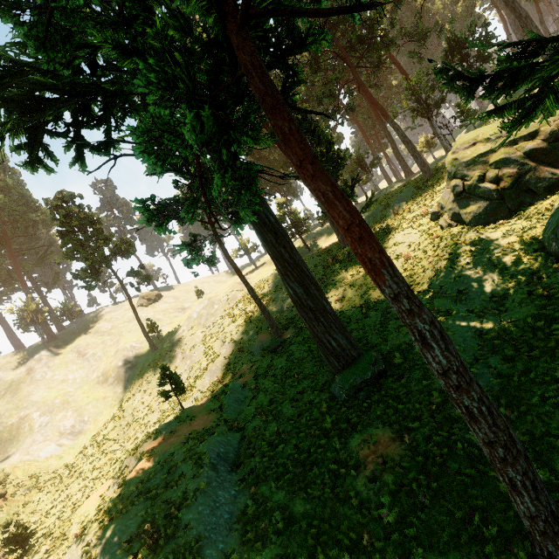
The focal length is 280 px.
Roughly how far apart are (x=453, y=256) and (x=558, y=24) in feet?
251

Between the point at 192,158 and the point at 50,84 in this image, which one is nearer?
the point at 192,158

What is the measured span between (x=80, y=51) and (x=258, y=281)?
1252 inches

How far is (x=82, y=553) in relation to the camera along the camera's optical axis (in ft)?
37.2

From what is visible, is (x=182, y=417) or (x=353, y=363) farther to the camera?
(x=182, y=417)

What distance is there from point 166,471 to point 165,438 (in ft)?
9.70

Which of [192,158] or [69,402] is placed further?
[69,402]

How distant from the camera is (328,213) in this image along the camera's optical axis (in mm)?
6262

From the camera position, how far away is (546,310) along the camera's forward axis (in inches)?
441

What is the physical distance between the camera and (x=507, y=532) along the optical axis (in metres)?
6.84

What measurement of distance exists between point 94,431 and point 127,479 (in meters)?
22.5

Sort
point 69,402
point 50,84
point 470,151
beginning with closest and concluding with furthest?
1. point 50,84
2. point 470,151
3. point 69,402

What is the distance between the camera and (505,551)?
660 cm

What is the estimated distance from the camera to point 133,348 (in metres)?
41.8

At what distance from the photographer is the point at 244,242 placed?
5597cm

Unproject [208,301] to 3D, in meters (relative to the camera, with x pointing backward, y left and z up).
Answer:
(-41.12, 10.47, -3.28)

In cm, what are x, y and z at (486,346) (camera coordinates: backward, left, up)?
(-1166, -862, -279)

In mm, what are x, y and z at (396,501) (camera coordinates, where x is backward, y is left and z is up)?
(-8320, -3497, -6617)

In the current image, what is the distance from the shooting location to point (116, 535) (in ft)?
38.2

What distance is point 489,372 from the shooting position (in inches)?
420

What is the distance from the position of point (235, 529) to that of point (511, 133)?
14.2 metres

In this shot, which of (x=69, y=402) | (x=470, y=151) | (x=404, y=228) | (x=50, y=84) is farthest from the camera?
(x=69, y=402)

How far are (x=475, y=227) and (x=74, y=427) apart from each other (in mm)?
44255
